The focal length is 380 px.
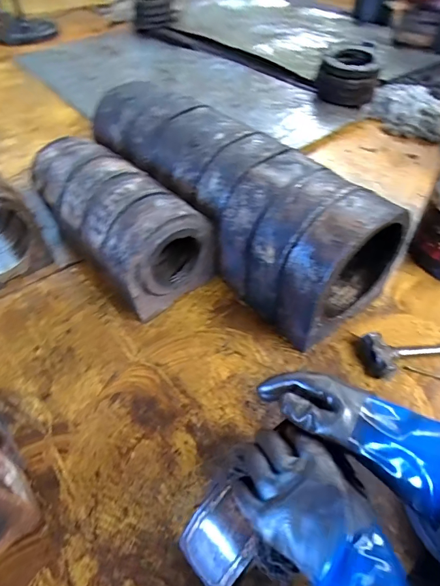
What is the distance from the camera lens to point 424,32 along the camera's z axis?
2010 millimetres

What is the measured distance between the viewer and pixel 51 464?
2.366ft

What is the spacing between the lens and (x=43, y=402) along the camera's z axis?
80.9cm

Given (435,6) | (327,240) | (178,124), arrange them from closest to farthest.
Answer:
(327,240), (178,124), (435,6)

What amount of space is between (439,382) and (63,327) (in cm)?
86.6

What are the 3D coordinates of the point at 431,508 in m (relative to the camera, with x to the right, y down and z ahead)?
(0.206, 0.209, 0.369)

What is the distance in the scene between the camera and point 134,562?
614 mm

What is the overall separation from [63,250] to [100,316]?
323 mm

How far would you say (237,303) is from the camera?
3.180ft

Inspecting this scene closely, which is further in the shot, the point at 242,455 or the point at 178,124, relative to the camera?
the point at 178,124

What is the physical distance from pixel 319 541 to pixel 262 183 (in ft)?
2.059

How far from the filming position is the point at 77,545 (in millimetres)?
633

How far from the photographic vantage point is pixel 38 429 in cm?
76.8

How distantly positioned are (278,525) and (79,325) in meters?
0.701

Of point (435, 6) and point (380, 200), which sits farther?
point (435, 6)

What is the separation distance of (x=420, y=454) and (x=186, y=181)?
0.729 m

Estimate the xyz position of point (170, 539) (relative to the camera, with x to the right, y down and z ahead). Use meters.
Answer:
(-0.082, 0.412, 0.635)

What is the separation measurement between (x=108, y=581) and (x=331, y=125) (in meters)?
1.585

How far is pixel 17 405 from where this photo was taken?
31.66 inches

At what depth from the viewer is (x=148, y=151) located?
3.266 feet

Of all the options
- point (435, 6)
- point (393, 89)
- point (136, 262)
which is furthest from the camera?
point (435, 6)

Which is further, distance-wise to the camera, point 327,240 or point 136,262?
point 136,262

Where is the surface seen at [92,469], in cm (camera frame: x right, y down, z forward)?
(-24.0, 33.2, 71.4)
